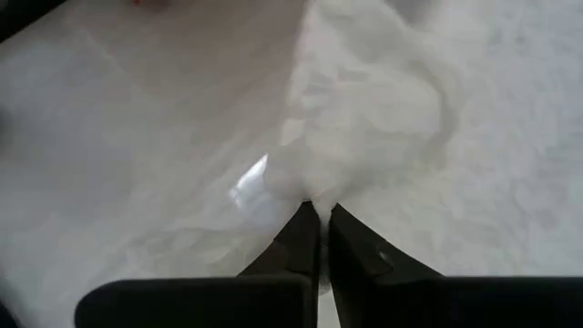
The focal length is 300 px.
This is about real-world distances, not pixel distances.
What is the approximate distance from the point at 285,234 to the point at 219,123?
18.4cm

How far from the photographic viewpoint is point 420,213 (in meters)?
0.235

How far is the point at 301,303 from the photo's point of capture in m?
0.036

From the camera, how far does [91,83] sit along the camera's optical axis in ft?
0.801

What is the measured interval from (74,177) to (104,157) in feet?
0.088

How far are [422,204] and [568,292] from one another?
215 mm

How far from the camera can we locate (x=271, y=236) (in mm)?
231

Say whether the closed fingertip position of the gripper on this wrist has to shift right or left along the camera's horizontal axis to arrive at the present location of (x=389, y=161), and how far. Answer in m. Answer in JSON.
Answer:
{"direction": "right", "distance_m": 0.069}

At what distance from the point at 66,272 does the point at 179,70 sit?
0.591ft

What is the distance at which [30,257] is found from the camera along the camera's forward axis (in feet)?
0.715

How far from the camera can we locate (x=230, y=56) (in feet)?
0.840

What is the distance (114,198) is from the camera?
230 millimetres

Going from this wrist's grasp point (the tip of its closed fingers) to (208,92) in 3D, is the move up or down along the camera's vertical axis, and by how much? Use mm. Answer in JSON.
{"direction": "up", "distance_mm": 82}

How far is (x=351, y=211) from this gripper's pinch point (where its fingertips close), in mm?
133

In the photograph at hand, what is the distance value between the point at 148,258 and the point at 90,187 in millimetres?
73

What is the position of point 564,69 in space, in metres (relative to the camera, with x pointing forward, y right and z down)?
(0.267, 0.247, -0.089)

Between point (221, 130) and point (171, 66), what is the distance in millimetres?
73

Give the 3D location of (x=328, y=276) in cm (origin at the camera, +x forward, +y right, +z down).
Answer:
(9.9, 1.2, 3.7)

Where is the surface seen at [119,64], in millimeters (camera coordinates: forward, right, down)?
(248, -148, -87)

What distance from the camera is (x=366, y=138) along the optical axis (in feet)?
0.799

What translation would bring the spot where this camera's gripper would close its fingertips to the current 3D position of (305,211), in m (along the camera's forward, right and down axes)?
(-0.013, -0.006, -0.004)

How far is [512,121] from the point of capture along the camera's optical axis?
25.4 cm
